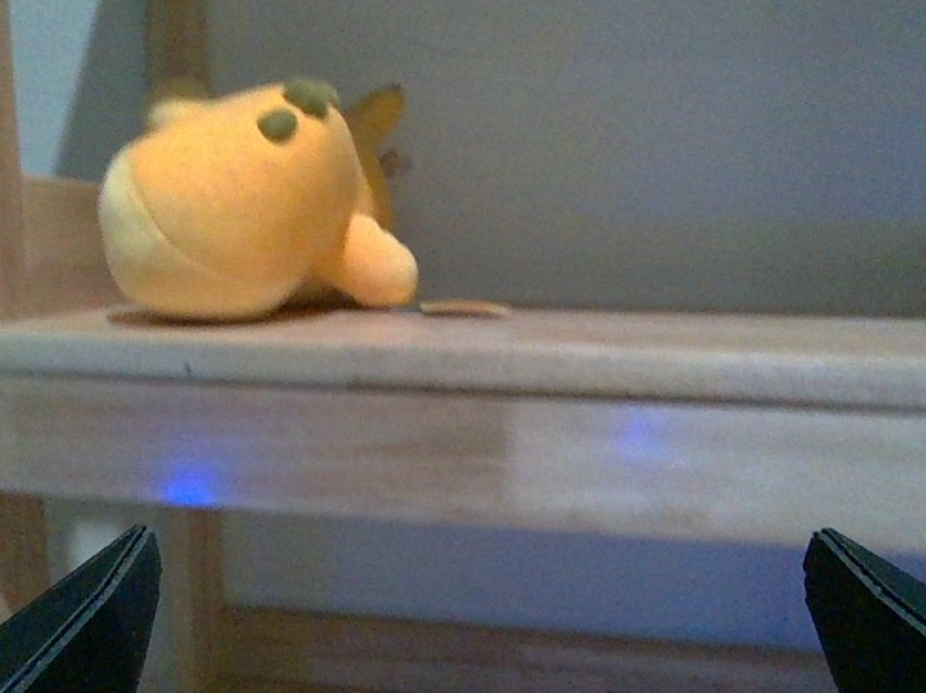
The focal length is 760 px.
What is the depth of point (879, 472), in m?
0.269
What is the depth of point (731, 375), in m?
0.273
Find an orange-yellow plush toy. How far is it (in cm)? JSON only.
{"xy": [239, 209], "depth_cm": 32.7}
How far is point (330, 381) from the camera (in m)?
0.298
